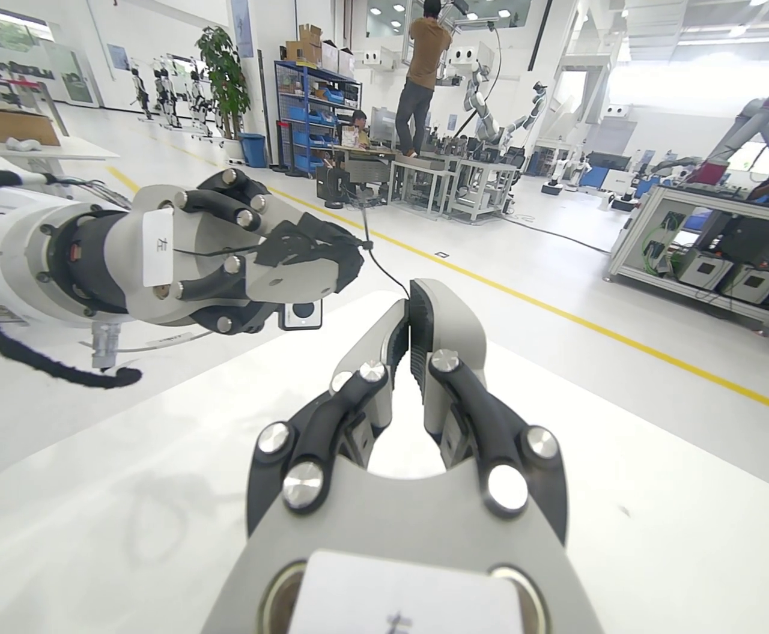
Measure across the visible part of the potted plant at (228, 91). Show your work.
Real size ≈ 57.5 cm
Edge pixels: (212, 96), (247, 87)
Size in pixels = √((247 - 212)² + (96 - 87)²) = 36 px
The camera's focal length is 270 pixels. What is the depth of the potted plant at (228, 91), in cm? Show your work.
Distance = focal length × real size / size in pixels = 270 × 57.5 / 36 = 431.2 cm
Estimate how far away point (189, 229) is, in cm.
13.2
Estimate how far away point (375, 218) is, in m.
3.474
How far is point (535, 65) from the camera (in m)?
5.194
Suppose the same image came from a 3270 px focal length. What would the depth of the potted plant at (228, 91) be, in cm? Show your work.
Distance = focal length × real size / size in pixels = 3270 × 57.5 / 36 = 5222.9 cm
